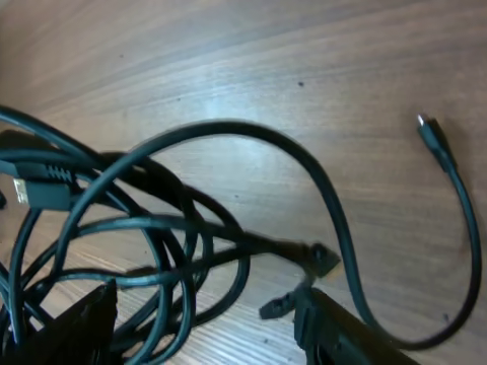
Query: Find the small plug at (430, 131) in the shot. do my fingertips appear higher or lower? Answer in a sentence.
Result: The fingertips are lower in the shot.
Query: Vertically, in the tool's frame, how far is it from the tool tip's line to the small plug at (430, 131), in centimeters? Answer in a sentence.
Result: You need 0.7 cm up.
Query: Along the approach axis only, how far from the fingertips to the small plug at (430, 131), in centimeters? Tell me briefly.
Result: The small plug at (430, 131): 15.7 cm.
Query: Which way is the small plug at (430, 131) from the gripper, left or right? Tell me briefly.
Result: Right!
